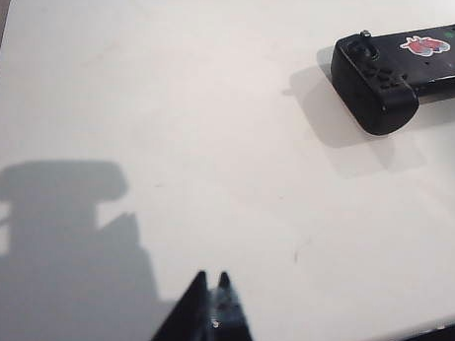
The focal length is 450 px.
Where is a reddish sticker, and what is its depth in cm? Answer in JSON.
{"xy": [421, 46], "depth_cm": 45.5}
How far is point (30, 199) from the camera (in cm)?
32.5
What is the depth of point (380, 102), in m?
0.376
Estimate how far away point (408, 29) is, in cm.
53.0
